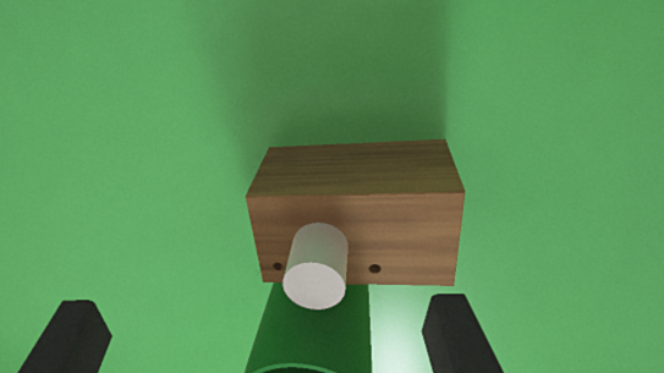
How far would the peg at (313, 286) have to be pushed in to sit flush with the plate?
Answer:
2.3cm
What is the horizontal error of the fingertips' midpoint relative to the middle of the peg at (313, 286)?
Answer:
2.3cm
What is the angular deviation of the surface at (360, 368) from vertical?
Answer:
1°
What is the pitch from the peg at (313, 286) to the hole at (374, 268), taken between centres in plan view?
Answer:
2.4cm
